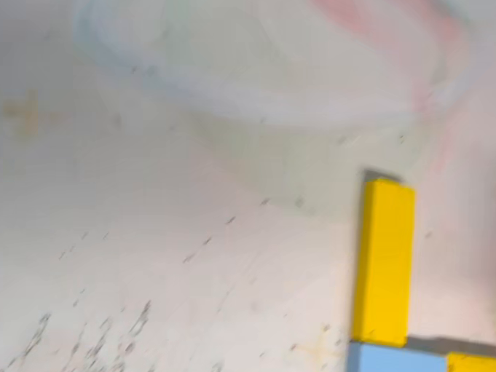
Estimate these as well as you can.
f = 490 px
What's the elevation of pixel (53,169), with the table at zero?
~0.0 inches

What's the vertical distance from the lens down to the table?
~10.2 inches

